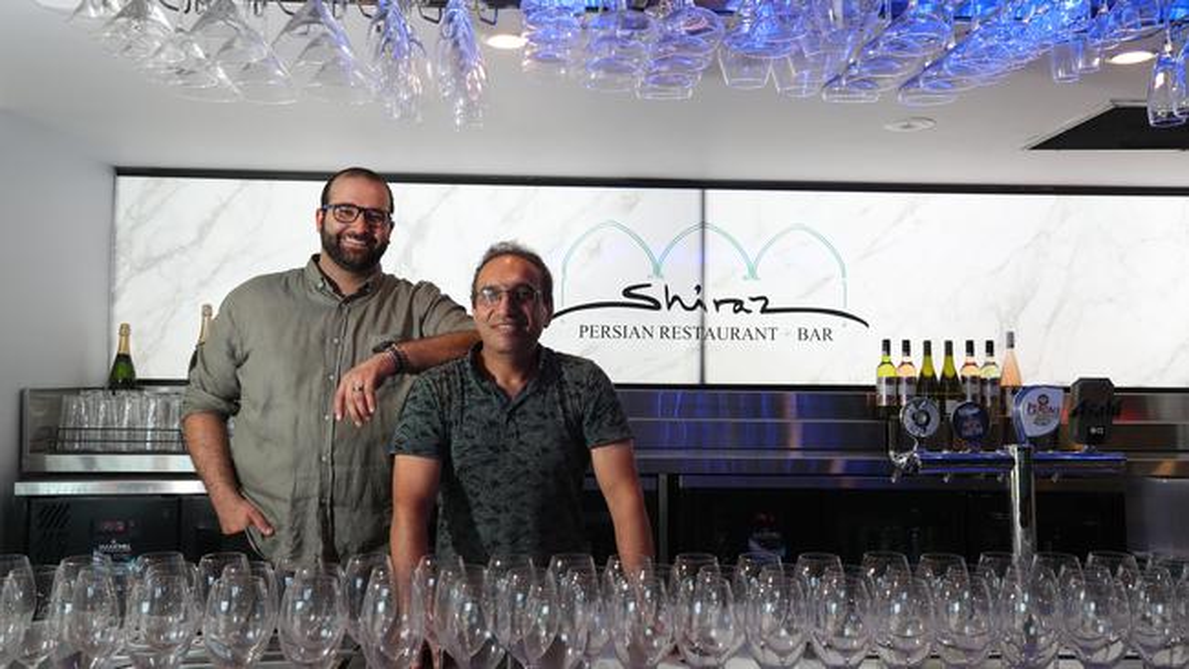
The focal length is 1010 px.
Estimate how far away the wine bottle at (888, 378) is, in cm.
424.2
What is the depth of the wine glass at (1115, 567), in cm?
144.3
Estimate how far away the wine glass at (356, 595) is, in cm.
127.6
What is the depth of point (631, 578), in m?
1.342
